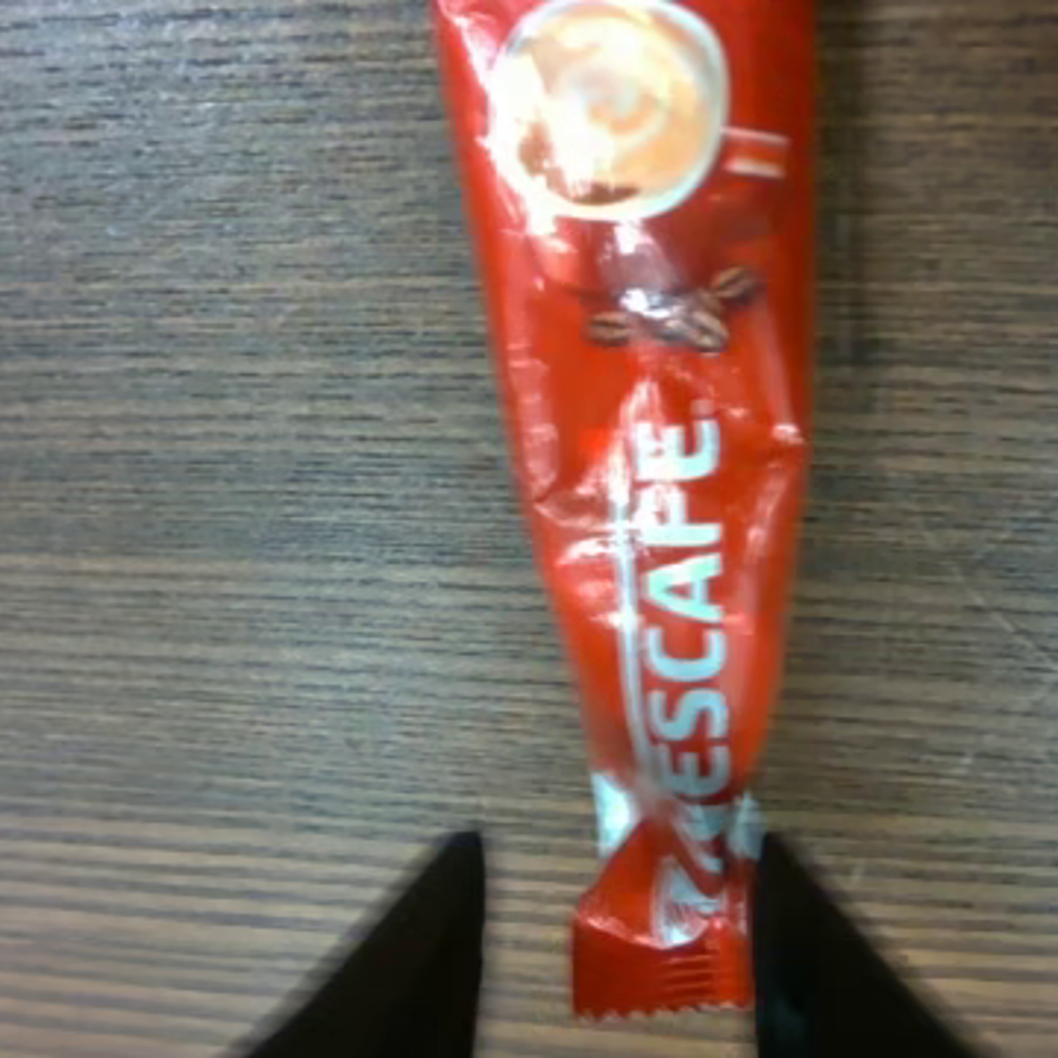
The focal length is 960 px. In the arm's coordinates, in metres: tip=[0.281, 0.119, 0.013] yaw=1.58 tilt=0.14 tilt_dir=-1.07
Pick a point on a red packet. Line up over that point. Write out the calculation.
Red packet: pixel (630, 101)
Spot straight below the gripper: (614, 876)
Gap right in the image: about 0.000 m
Gap up in the image: about 0.070 m
Image right, in the arm's axes = (cos(yaw), sin(yaw)) = (cos(1.58), sin(1.58)) = (-0.009, 1.000)
Image up, in the arm's axes = (-sin(yaw), cos(yaw)) = (-1.000, -0.009)
Move = gap right * image right + gap up * image up = 0.000 * (-0.009, 1.000) + 0.070 * (-1.000, -0.009) = (-0.070, -0.001) m
New position = tip + move = (0.281, 0.119) + (-0.070, -0.001) = (0.211, 0.118) m
Length of the move = sqrt((-0.070)^2 + (-0.001)^2) = 0.070 m
Lined up before moving (within 0.02 m)? 0.070 >= 0.02, so no
